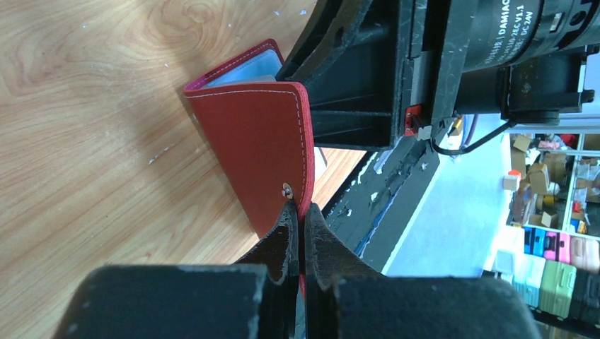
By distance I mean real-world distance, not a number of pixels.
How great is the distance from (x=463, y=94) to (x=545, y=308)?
3630 millimetres

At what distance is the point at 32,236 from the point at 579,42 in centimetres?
25.1

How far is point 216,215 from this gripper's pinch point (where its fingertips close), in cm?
6.4

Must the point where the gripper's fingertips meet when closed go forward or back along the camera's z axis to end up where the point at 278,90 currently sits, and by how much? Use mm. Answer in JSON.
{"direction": "back", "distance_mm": 36}

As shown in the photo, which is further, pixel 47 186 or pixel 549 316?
pixel 549 316

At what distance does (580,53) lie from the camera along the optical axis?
0.30 meters

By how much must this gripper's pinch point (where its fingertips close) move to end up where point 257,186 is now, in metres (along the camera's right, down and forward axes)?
(-0.023, -0.010, 0.009)

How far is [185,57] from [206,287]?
15.8 centimetres

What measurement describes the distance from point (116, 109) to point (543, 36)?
0.630 ft

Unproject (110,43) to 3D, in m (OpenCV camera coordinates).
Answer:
(-0.088, -0.059, 0.137)

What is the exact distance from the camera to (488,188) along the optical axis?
652 mm

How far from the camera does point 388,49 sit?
0.12 metres

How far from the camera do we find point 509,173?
0.78 m

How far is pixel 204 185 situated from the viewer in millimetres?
177

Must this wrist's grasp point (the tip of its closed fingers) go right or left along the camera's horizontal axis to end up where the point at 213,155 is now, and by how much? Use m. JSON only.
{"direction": "left", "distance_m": 0.053}

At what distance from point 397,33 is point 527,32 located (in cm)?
6.1

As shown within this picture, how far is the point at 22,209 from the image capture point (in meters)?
0.12

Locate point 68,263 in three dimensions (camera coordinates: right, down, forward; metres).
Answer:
(-0.105, 0.040, 0.134)

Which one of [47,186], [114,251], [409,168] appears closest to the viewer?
[47,186]

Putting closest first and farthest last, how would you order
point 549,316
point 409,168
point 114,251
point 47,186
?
point 47,186
point 114,251
point 409,168
point 549,316

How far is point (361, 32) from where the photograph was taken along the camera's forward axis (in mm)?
117

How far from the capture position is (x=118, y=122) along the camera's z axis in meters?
0.14

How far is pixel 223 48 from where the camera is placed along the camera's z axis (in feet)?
0.58

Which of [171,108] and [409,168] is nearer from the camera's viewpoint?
[171,108]

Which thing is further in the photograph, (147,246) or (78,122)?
(147,246)

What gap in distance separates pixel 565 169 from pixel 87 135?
207.02 inches

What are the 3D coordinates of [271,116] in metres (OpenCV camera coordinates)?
(-0.014, -0.022, 0.122)
